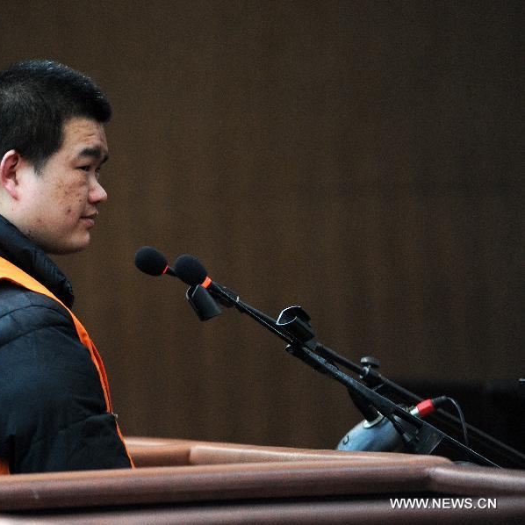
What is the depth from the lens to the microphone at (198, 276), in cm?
573.9
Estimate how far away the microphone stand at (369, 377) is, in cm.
565.2
